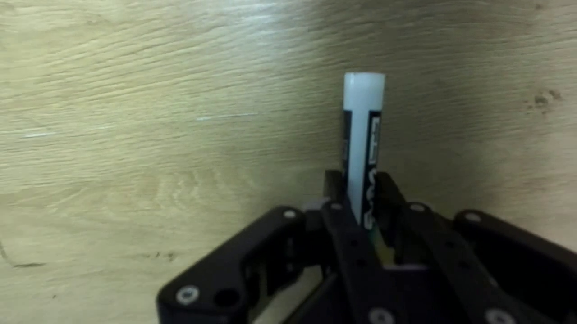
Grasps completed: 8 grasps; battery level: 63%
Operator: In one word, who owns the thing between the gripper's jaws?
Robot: Unknown
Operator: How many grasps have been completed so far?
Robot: 8 grasps have been completed so far.
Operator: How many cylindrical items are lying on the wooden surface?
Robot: There is one cylindrical item on the surface.
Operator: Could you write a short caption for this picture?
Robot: A black robotic gripper closes around a white marker on a light wood-grain surface.
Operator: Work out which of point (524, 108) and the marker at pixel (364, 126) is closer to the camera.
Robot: the marker at pixel (364, 126)
